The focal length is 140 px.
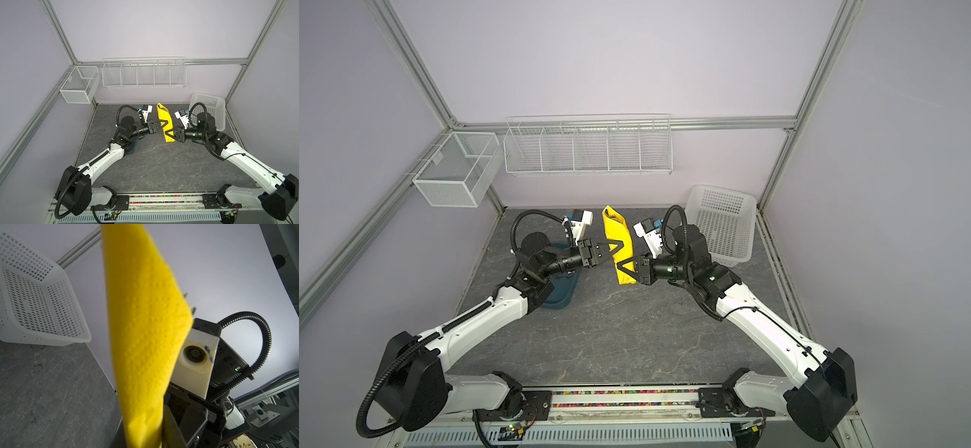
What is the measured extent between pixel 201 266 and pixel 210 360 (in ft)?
2.066

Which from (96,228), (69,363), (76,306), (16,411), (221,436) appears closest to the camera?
(221,436)

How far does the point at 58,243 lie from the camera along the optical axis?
572 mm

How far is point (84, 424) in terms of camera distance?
0.428m

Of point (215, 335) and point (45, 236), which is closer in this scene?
point (215, 335)

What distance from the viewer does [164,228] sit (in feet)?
2.032

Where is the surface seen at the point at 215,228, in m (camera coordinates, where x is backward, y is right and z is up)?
(-0.611, 0.288, 0.443)

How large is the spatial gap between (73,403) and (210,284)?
2.359ft

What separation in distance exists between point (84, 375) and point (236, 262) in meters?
0.805

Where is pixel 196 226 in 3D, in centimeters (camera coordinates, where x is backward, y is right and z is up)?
(-61.3, 20.5, 45.4)

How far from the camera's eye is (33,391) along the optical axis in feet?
1.112

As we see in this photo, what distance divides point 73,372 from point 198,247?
2.364ft

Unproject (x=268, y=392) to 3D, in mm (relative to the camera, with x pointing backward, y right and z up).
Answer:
(-676, 573, -254)

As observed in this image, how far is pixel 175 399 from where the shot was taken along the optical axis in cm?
14.3

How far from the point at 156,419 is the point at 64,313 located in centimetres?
59.3

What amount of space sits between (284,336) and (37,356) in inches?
40.07

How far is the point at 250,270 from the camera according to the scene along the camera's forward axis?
0.635 metres

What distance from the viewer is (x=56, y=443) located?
1.083 feet

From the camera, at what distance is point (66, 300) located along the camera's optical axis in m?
0.545

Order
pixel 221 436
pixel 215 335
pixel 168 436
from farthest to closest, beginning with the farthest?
pixel 221 436 > pixel 215 335 > pixel 168 436

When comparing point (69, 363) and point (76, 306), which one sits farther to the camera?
point (76, 306)

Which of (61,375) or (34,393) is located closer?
(34,393)

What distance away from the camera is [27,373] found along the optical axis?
347 mm
